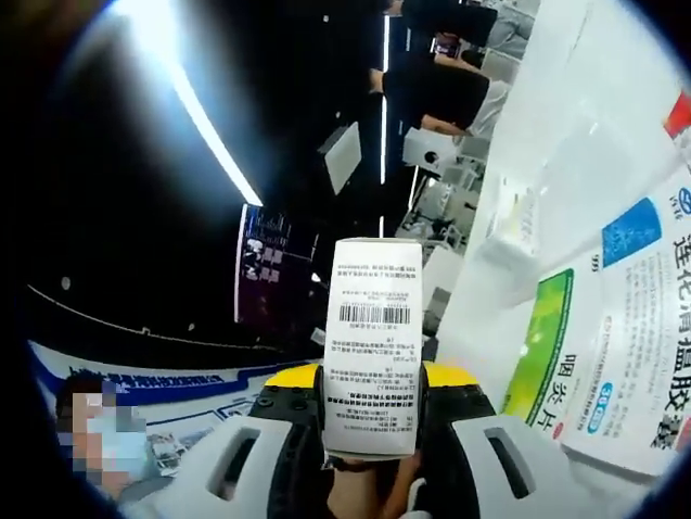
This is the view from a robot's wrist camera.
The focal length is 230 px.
[request] Is it the spot at pixel (503,285) or the spot at pixel (286,363) that's farther from the camera?
[reply] spot at pixel (286,363)
[request] Is it the spot at pixel (394,439) or the spot at pixel (502,363) that's farther from the camera?
[reply] spot at pixel (502,363)
[request] Is it the spot at pixel (358,404) or the spot at pixel (278,157) that's farther from the camera?
[reply] spot at pixel (278,157)
